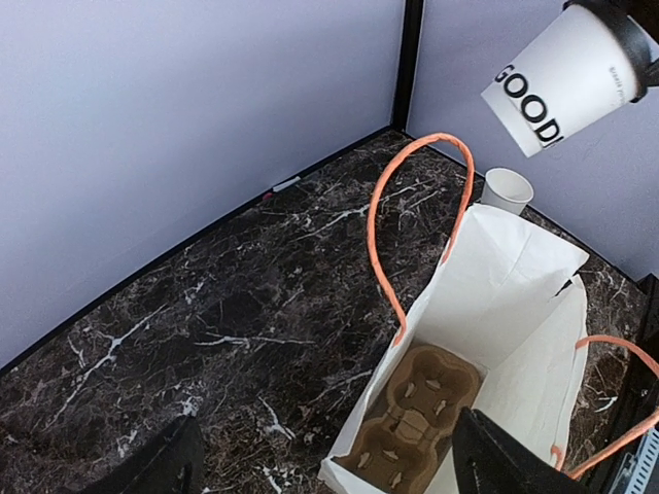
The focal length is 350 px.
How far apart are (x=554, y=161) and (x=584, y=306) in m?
0.562

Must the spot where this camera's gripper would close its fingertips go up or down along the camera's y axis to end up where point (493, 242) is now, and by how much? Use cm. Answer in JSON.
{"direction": "up", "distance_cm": 5.9}

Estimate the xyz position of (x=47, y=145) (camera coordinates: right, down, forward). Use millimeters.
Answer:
(-354, -133, 350)

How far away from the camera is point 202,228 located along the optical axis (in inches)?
25.02

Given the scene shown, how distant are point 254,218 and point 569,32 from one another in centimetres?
55.2

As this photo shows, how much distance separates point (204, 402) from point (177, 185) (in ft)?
1.123

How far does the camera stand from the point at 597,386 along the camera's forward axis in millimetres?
398

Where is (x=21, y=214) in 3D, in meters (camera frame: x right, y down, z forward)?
(-0.413, -0.046, 0.363)

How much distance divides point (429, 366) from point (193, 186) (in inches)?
18.22

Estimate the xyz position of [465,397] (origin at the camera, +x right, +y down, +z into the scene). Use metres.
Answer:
(0.178, 0.183, 0.383)

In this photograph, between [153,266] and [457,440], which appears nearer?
[457,440]

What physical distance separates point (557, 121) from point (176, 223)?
0.572 meters

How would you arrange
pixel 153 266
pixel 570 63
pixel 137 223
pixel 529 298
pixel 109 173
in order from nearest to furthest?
pixel 570 63 → pixel 529 298 → pixel 109 173 → pixel 137 223 → pixel 153 266

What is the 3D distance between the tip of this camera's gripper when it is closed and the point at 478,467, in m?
0.044

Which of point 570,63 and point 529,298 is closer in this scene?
point 570,63

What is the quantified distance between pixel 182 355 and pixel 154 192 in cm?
25.7

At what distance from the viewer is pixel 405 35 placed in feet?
2.298

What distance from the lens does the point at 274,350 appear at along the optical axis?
465 millimetres

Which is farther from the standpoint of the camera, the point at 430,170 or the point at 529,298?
the point at 430,170

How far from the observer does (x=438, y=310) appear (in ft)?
1.163

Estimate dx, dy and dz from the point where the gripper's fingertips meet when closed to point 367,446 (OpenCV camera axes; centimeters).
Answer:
(5.1, 17.6, 27.3)

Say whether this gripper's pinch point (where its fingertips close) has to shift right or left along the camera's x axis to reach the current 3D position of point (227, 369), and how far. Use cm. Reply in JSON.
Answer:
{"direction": "left", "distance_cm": 12.8}

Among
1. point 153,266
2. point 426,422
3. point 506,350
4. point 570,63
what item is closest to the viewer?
point 570,63

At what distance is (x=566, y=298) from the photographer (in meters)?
0.242

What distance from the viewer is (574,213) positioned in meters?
0.632

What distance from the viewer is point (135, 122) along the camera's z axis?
16.96 inches

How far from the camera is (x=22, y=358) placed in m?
0.428
